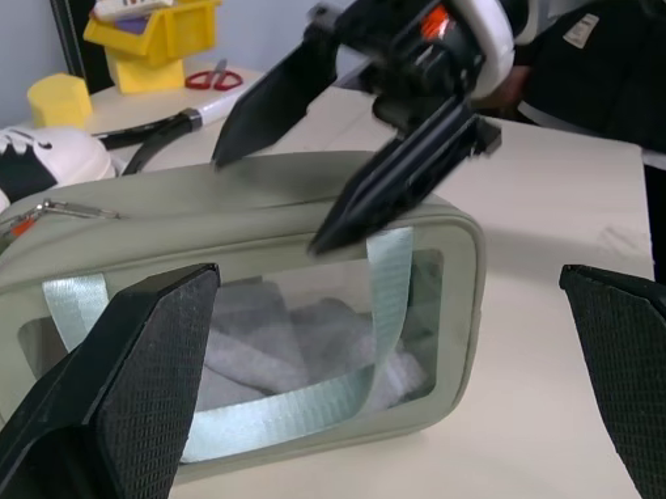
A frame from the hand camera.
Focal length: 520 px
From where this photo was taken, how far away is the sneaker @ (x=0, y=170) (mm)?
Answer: Looks like 442 mm.
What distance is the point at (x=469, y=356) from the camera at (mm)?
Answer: It's about 308 mm away.
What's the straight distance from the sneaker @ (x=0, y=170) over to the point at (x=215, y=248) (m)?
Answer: That's roughly 0.330 m.
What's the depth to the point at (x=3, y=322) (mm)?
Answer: Estimated at 215 mm.
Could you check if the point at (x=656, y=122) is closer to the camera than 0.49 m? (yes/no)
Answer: No.
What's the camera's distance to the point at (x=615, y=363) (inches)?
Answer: Looks like 3.3 in.
